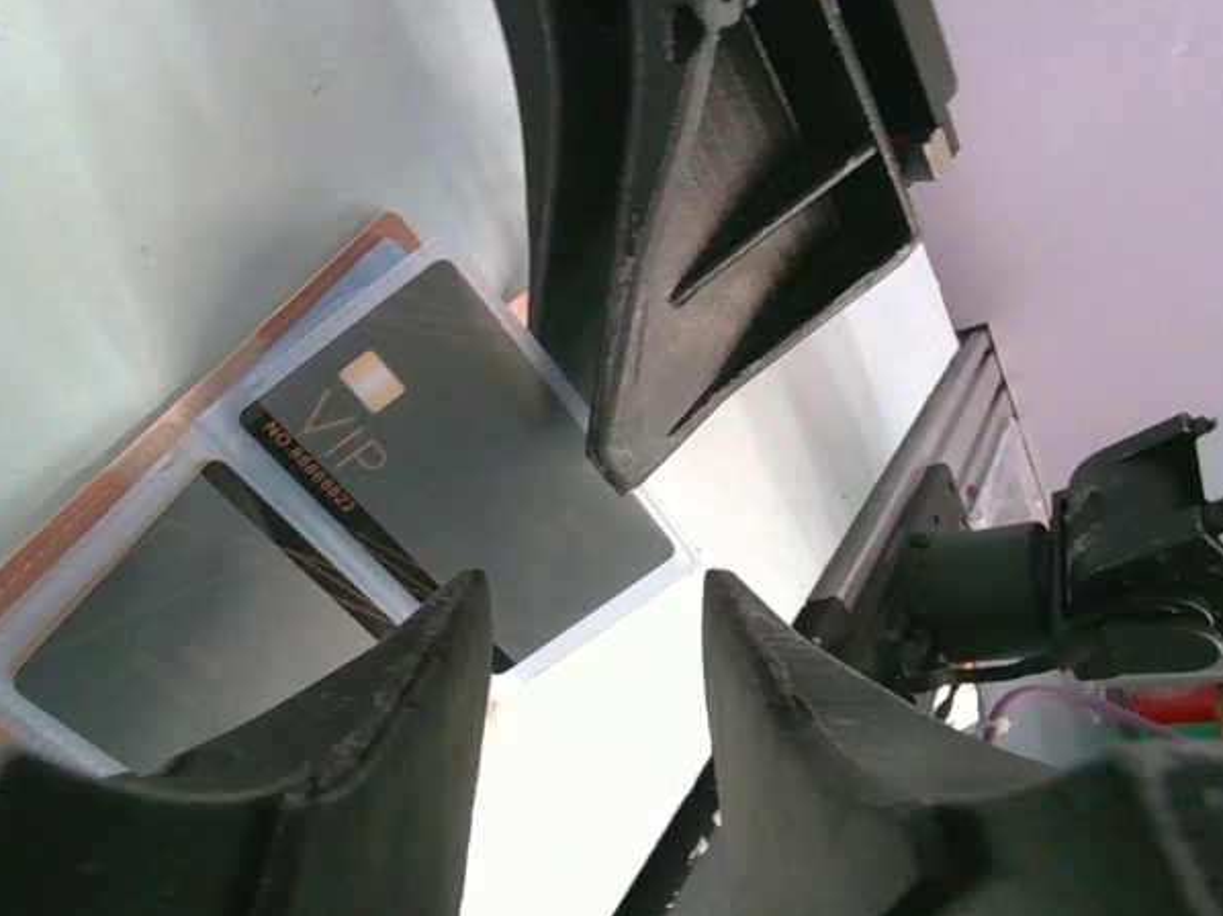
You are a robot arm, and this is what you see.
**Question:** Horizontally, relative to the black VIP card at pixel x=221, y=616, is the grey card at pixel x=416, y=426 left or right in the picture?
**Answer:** right

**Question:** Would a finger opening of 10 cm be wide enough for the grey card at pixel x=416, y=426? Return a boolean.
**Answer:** true

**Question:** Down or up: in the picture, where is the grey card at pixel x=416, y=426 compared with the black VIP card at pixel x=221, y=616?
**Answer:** up

